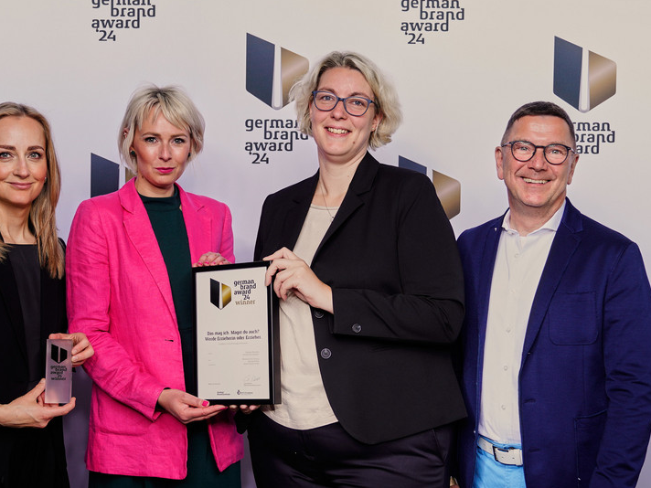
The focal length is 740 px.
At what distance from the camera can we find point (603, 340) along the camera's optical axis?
1990mm

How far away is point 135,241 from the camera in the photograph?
2.15 metres

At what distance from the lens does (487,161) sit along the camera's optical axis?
10.4ft

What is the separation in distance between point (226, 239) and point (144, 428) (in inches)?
25.0

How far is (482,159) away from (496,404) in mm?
1394

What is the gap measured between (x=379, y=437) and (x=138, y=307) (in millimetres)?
788

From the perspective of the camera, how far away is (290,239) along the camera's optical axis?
6.87ft

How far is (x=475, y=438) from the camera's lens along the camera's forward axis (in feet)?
6.72

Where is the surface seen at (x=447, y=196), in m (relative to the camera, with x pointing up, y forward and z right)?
(0.20, 3.17, 0.51)

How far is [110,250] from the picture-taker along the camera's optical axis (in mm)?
2147

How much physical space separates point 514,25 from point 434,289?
166 centimetres

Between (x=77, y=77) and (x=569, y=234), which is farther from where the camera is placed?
(x=77, y=77)

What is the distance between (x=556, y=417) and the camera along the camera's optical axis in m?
1.95

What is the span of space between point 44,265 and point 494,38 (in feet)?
6.76

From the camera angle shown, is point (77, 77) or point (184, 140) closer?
point (184, 140)

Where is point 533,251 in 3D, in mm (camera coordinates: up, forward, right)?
(-23, 2109, 570)

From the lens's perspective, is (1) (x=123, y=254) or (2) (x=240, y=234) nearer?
(1) (x=123, y=254)

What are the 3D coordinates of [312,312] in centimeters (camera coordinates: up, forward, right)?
(-18, 196, -4)

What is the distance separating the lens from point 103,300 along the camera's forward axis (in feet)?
6.98

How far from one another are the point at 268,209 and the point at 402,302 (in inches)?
22.1

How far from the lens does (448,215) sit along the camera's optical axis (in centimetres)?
324
